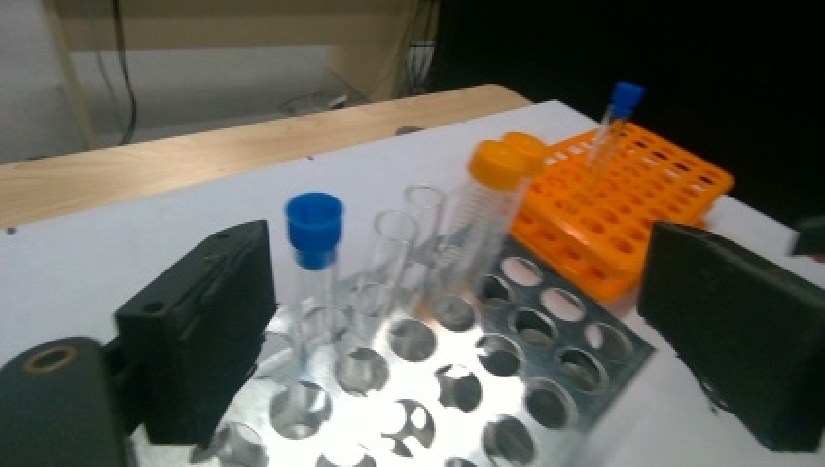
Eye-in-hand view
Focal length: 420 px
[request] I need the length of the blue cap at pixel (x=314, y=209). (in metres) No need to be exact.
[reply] 0.02 metres
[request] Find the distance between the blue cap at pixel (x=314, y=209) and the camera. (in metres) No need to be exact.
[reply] 0.12 metres
